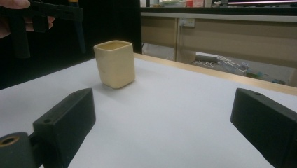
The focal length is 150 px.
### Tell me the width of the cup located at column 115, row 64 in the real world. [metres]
I'd put it at 0.10 m.

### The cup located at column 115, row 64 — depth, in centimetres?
37 cm from the camera.

